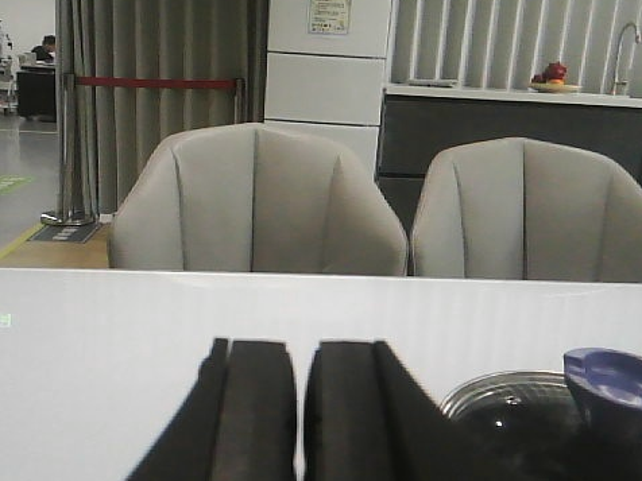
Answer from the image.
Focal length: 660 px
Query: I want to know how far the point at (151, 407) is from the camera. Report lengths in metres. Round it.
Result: 0.54 metres
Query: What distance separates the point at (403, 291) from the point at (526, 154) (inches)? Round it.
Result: 21 inches
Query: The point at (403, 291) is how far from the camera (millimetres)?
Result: 854 millimetres
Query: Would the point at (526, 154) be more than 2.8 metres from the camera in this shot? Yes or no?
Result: No
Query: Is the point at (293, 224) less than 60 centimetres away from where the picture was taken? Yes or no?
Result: No
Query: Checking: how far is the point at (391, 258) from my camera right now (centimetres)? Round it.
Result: 110 centimetres
